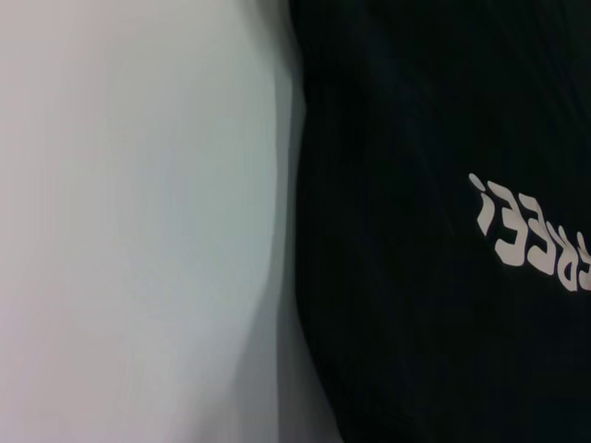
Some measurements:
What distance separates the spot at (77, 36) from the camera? 177 mm.
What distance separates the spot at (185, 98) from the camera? 201 mm.
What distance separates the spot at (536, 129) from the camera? 411 mm.
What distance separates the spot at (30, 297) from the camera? 147 mm.
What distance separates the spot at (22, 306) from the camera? 146 mm.
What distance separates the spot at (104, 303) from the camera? 161 mm.
